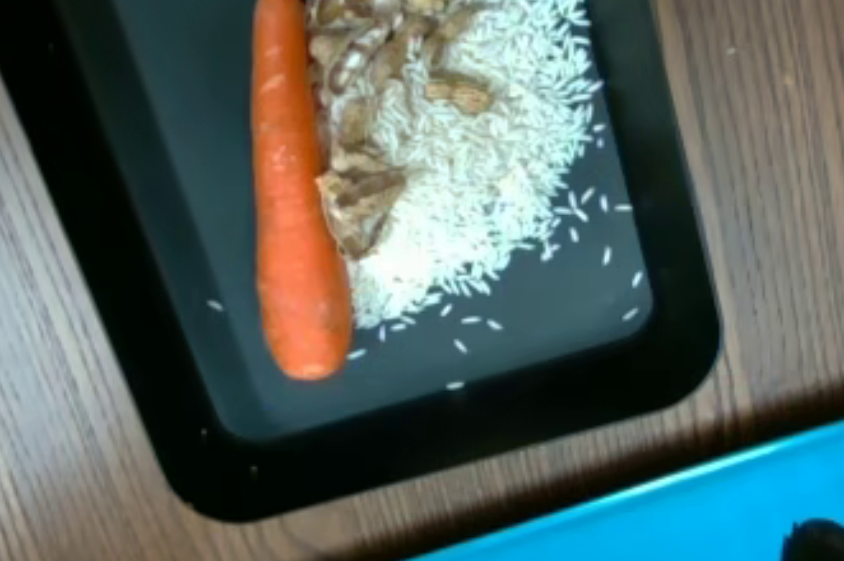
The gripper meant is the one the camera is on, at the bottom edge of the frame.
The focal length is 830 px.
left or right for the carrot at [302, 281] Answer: left
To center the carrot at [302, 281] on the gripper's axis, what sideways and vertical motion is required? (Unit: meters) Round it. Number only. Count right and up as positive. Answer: (-0.03, -0.05)
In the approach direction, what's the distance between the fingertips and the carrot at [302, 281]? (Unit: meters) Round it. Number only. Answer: 0.17
